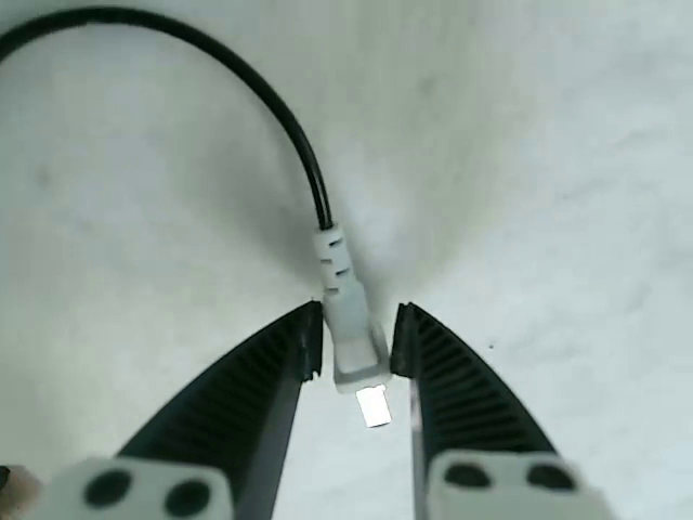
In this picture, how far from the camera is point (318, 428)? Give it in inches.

5.9 in from the camera.

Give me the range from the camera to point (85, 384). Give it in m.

Its depth is about 0.145 m.

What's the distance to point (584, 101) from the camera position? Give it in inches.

Roughly 4.4 in from the viewpoint.

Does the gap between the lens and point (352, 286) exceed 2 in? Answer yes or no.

Yes

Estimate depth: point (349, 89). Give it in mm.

I'd estimate 112 mm.

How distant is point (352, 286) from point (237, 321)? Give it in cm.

My estimate is 3.7 cm.

